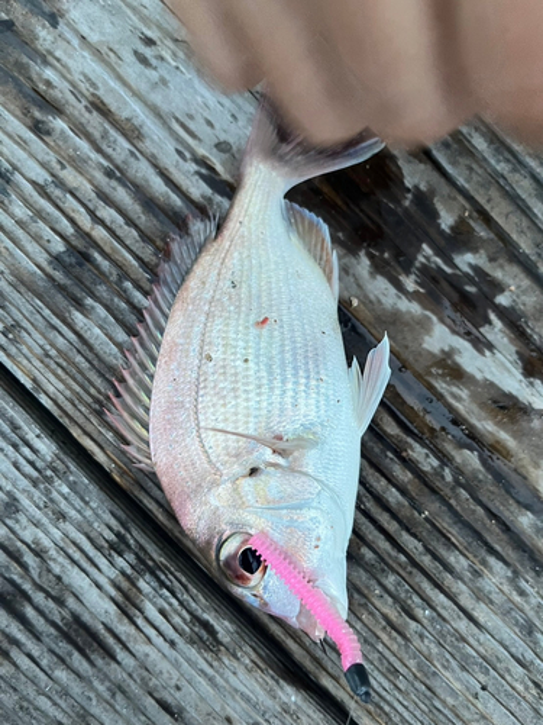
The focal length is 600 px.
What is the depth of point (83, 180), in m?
0.248
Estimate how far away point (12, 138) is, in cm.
24.7
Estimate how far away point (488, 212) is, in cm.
23.5
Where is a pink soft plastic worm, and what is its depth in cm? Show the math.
Location: (317, 612)
Endpoints: (261, 534), (369, 696)
Apparent span = √((369 − 261)² + (696 − 534)²) = 195 px
Actual span ≈ 5.6 cm
Distance from the camera = focal length × actual span ÷ apparent span = 600 × 5.6 ÷ 195 = 17.2 cm
